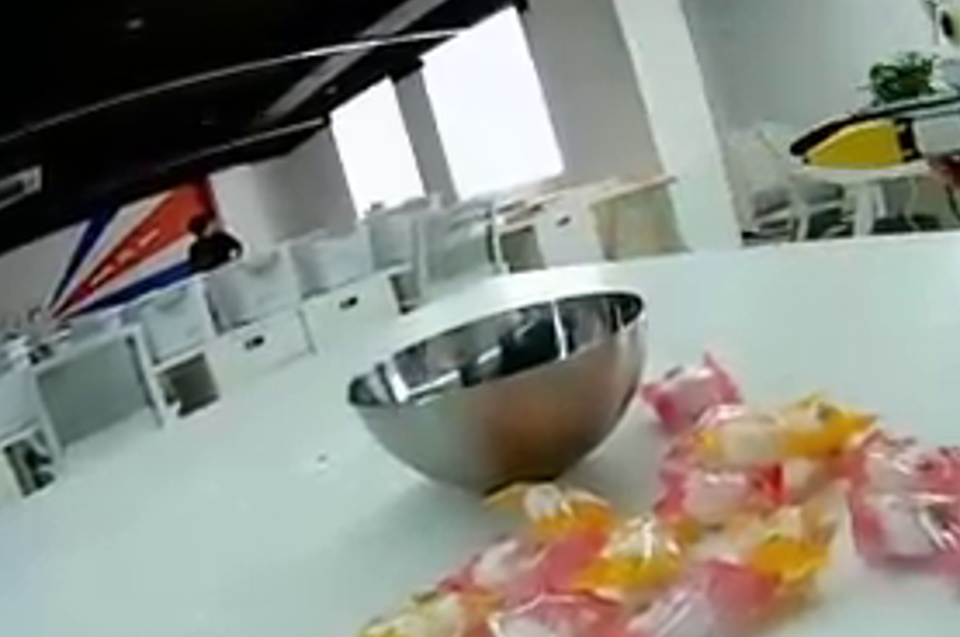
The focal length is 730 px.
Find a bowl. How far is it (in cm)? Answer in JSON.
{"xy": [504, 399], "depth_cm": 37.8}
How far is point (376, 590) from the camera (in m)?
0.39
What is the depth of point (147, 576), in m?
0.49
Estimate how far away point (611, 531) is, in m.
0.34
